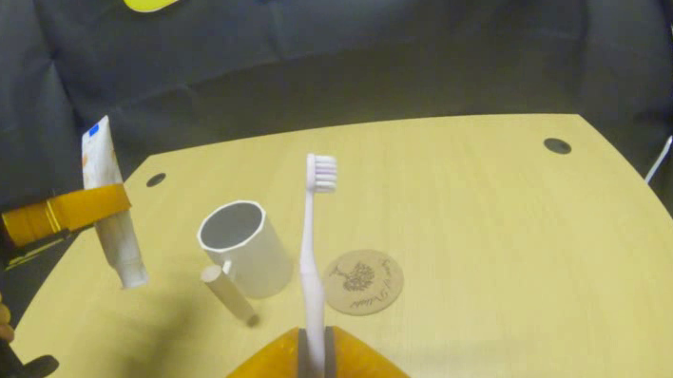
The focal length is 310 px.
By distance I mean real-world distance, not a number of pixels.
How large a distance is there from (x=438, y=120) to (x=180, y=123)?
2.160ft

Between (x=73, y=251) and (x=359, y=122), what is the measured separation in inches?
28.72

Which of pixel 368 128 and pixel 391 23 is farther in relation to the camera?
pixel 368 128

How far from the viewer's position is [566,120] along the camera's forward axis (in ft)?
1.628

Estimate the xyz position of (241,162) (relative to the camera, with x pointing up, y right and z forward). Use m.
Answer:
(0.065, -0.200, 0.626)

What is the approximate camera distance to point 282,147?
642 millimetres

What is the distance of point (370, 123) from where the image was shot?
2.119 ft

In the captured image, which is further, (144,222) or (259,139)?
(259,139)

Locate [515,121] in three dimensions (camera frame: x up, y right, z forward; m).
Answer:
(0.159, 0.362, 0.530)

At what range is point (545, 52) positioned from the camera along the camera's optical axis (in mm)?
437

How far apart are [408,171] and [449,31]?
1.023 feet

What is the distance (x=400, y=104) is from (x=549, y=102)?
332 millimetres

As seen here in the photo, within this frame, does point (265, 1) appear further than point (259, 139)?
No

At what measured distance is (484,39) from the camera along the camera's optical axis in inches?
18.09

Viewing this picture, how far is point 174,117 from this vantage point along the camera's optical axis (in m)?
0.737

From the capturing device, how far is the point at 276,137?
0.698 meters

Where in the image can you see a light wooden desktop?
(485, 234)

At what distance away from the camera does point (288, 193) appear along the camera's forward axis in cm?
50.0

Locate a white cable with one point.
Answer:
(660,160)
